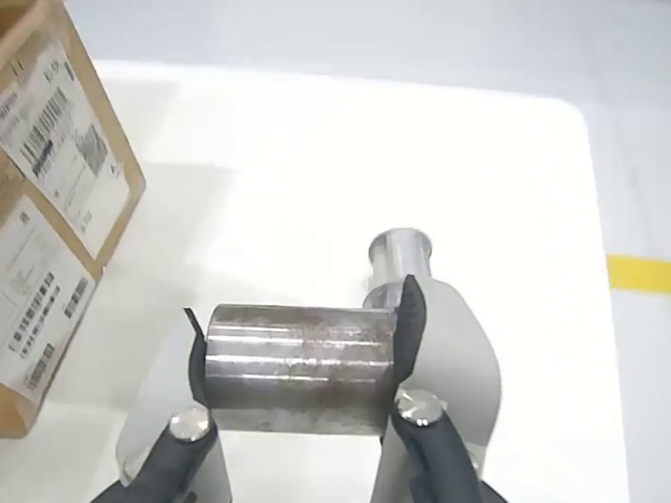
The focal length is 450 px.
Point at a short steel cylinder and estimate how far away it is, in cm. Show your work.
Pixel: (295, 380)
Edge pixels: (297, 432), (302, 307)
Span in the image = √((302 - 297)² + (432 - 307)²) = 125 px
True span ≈ 3.2 cm
Depth = focal length · true span / span in the image = 450 · 3.2 / 125 = 11.5 cm
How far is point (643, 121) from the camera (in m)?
1.357
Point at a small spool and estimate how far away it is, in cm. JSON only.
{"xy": [401, 252], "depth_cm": 29.3}
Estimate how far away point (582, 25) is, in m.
1.667
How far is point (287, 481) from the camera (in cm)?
27.1
